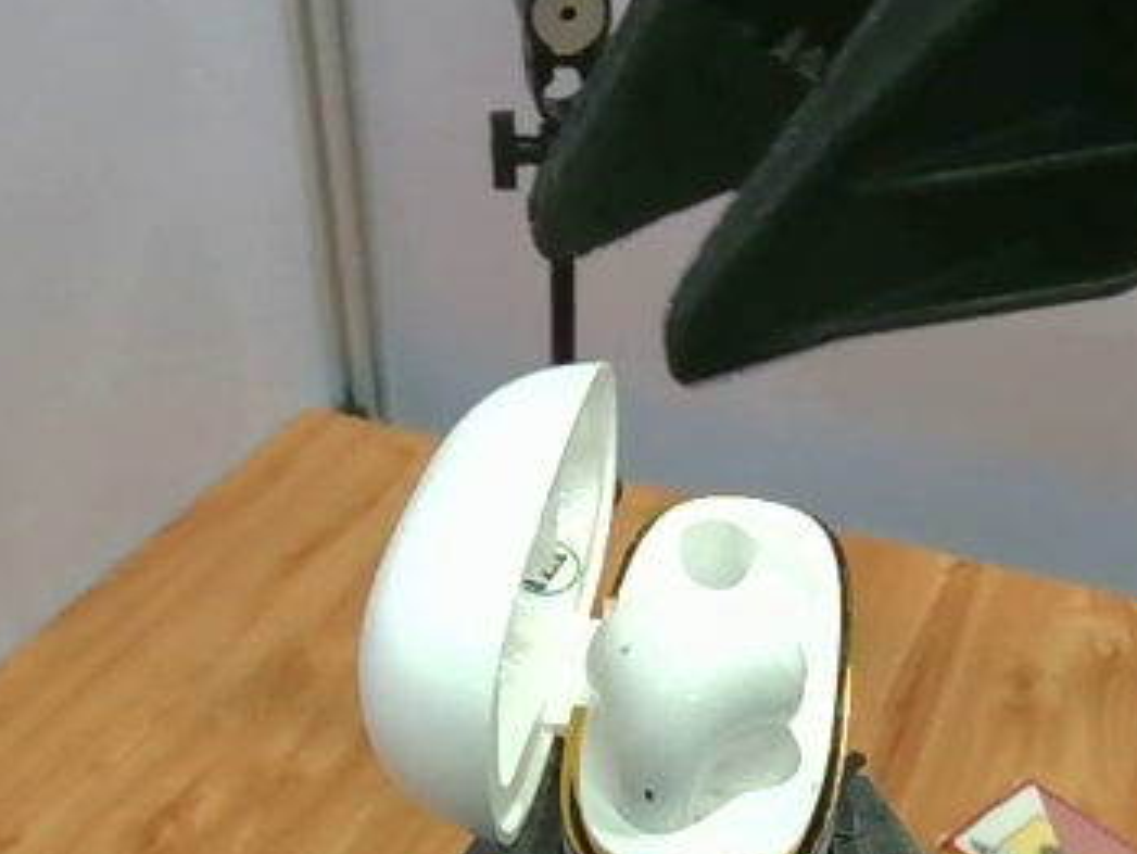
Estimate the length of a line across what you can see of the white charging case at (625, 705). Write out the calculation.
Real size ≈ 4.2 cm
Edge pixels: (393, 537), (826, 851)
Size in pixels = √((826 − 393)² + (851 − 537)²) = 535 px
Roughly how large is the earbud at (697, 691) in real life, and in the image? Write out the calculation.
Real size ≈ 1.8 cm
Edge pixels: (697, 591), (697, 816)
Size in pixels = 816 − 591 = 225 px
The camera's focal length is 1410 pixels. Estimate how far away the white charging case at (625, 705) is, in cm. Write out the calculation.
Distance = focal length × real size ÷ size in pixels = 1410 × 4.2 ÷ 535 = 11.1 cm
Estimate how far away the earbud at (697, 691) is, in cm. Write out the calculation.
Distance = focal length × real size ÷ size in pixels = 1410 × 1.8 ÷ 225 = 11.3 cm
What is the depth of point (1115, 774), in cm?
70.4
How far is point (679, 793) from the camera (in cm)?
10.8
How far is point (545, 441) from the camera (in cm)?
12.0
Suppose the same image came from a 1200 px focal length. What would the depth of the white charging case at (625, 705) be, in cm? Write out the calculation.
Distance = focal length × real size ÷ size in pixels = 1200 × 4.2 ÷ 535 = 9.4 cm
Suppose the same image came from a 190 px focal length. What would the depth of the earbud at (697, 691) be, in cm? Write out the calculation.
Distance = focal length × real size ÷ size in pixels = 190 × 1.8 ÷ 225 = 1.5 cm
